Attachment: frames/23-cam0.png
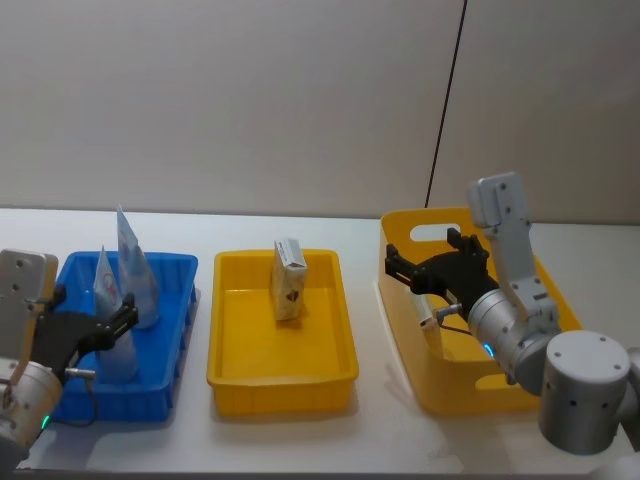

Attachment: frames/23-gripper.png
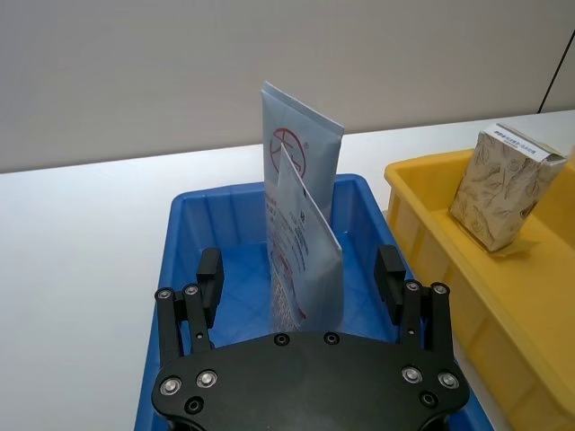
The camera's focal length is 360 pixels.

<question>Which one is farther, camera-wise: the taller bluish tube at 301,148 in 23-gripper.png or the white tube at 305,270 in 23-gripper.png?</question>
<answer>The taller bluish tube.</answer>
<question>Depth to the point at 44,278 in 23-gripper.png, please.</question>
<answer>Roughly 347 millimetres.</answer>
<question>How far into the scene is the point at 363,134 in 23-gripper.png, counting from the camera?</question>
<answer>Roughly 551 millimetres.</answer>
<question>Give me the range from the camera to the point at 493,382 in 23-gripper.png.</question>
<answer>Roughly 253 millimetres.</answer>
